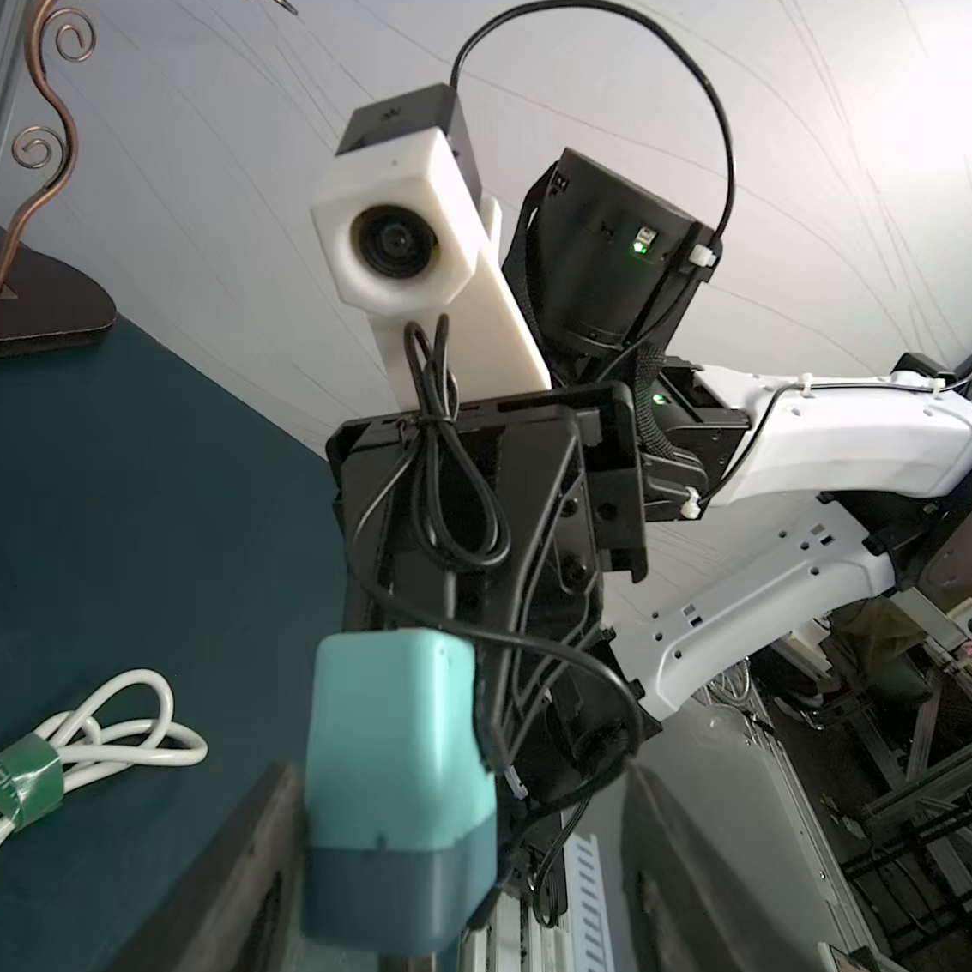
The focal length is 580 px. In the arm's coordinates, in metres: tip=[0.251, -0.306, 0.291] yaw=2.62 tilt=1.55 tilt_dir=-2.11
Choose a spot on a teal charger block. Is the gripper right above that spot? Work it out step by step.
Teal charger block: pixel (398, 781)
Where the gripper would land: below the image
Error right in the image: about -0.013 m
Error up in the image: about -0.004 m
Image right, in the arm's axes = (cos(yaw), sin(yaw)) = (cos(2.62), sin(2.62)) = (-0.867, 0.498)
Image up, in the arm's axes = (-sin(yaw), cos(yaw)) = (-0.498, -0.867)
Move = error right * image right + error up * image up = -0.013 * (-0.867, 0.498) + (-0.004) * (-0.498, -0.867) = (0.013, -0.003) m
New position = tip + move = (0.251, -0.306) + (0.013, -0.003) = (0.264, -0.309) m
Distance to move = sqrt(0.013^2 + (-0.003)^2) = 0.013 m
Lined up (within 0.02 m)? 0.013 < 0.02, so yes
